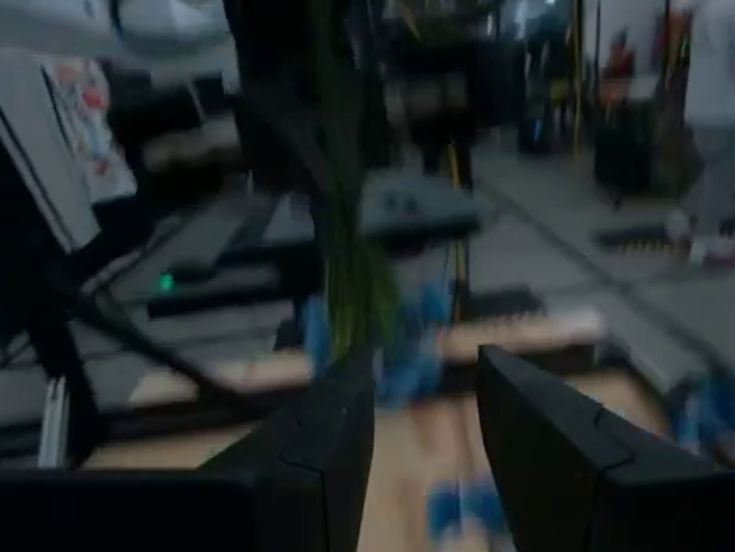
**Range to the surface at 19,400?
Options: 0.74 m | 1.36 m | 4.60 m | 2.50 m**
2.50 m

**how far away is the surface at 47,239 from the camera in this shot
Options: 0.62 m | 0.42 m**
0.62 m

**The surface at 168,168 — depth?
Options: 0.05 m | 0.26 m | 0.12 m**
0.26 m

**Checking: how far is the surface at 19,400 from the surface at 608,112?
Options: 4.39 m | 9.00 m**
4.39 m

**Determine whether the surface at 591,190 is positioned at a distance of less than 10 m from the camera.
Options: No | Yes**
Yes

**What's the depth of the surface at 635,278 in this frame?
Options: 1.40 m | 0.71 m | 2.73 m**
2.73 m

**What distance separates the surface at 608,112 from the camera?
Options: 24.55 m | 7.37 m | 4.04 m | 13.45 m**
4.04 m

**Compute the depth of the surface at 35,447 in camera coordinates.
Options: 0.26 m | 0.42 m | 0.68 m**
0.68 m

